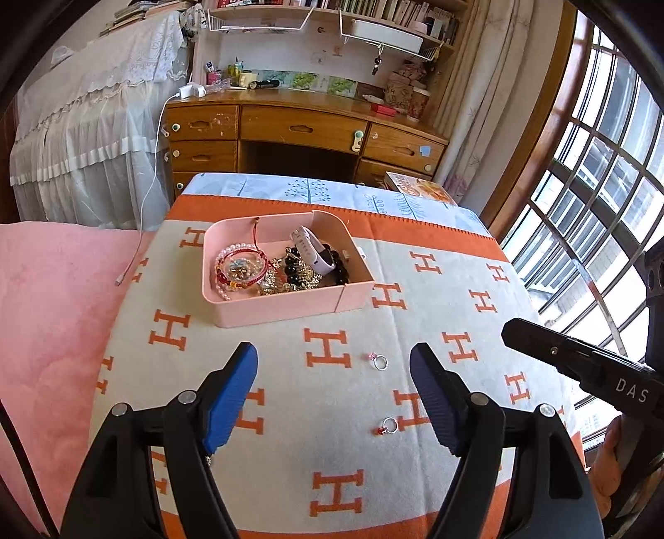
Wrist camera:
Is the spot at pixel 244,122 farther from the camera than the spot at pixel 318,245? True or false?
True
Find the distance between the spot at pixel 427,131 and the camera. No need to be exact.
87 cm
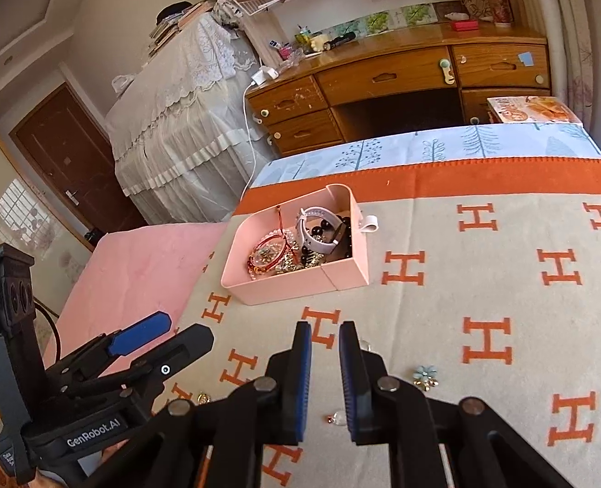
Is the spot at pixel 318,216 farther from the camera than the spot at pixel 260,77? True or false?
False
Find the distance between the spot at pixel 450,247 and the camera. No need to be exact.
27 cm
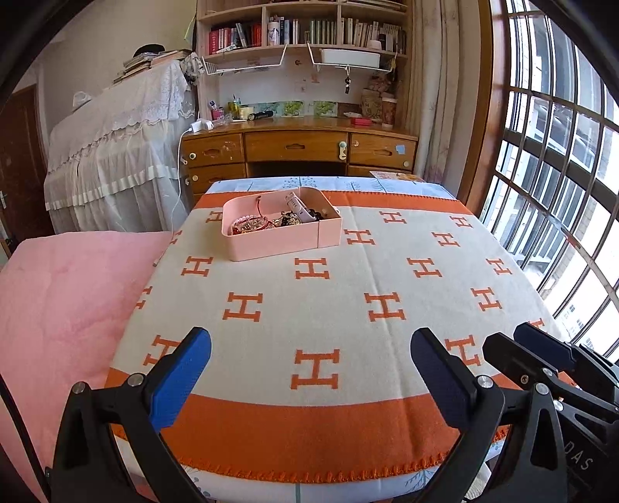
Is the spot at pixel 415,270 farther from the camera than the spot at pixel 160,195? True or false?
False
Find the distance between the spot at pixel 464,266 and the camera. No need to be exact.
34 cm
